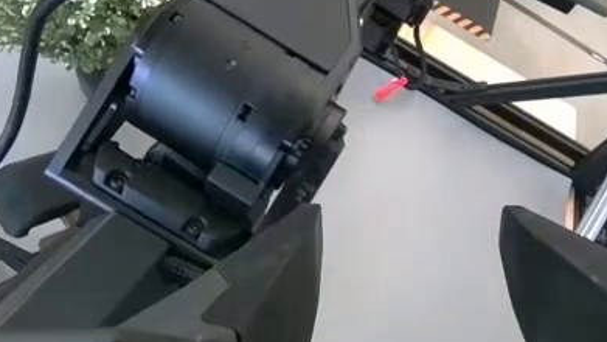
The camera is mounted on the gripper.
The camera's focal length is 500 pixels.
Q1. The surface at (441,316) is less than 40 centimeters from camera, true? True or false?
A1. False

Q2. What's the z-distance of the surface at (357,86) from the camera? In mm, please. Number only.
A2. 652

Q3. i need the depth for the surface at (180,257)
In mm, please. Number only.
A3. 175

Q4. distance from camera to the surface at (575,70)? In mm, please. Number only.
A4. 2437

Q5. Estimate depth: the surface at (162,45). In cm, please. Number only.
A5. 16.4

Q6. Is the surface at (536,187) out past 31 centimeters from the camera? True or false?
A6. True

